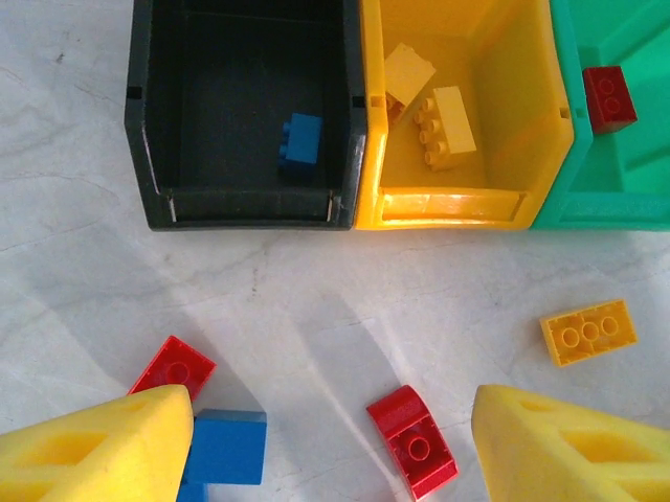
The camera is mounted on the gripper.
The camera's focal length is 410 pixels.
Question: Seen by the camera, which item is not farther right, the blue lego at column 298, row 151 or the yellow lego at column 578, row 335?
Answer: the blue lego

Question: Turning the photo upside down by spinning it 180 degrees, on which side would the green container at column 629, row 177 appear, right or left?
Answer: left

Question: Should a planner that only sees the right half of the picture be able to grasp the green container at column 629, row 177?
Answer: yes

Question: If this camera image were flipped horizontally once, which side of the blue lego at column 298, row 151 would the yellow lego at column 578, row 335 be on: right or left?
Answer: left

